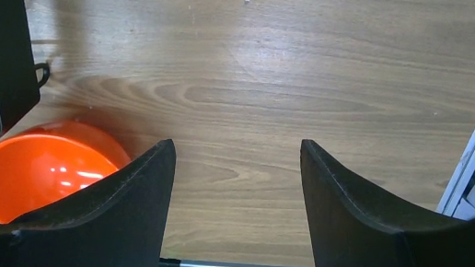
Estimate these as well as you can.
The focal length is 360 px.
forward end effector travel left to the bowl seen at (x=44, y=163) (millimeters)	64
the bowl left/right of gripper	left
